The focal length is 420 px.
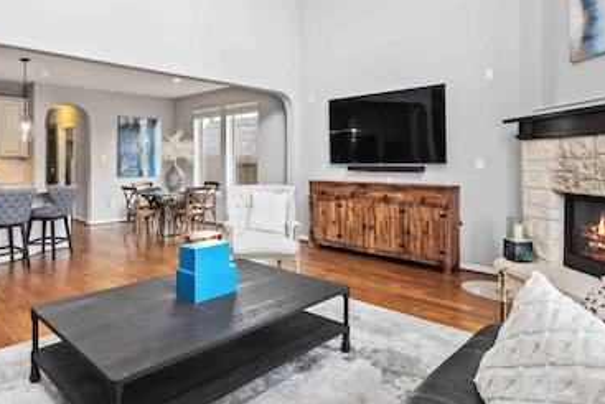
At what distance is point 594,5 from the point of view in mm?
3457

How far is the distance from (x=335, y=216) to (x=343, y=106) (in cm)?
146

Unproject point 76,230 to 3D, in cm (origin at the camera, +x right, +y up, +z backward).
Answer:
(-393, -48, -678)

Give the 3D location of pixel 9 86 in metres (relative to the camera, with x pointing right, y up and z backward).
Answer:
(-5.34, 2.09, -6.71)

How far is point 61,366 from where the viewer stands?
76.7 inches

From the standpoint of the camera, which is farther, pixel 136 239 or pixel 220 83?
pixel 136 239

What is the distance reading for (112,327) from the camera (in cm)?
184

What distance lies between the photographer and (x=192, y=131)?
8277 mm

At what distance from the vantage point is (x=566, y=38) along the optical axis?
12.4ft

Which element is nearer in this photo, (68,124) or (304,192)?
(304,192)

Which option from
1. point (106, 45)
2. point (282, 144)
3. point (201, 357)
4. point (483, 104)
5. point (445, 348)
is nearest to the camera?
point (201, 357)

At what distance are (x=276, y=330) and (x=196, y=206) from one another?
441 cm

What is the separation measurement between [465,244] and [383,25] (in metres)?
2.75

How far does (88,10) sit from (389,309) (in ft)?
12.4

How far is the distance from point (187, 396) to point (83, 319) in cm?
61

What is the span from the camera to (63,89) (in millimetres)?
6954

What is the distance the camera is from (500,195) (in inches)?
179

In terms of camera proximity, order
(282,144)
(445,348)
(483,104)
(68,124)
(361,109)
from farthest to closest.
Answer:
(68,124)
(282,144)
(361,109)
(483,104)
(445,348)

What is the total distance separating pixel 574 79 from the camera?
3.76 meters

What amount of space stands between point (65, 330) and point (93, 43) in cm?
295

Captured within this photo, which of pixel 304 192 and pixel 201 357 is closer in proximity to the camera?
pixel 201 357

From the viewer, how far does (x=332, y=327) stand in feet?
8.46

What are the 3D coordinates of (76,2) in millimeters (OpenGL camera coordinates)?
(-2107, 1860, -3463)
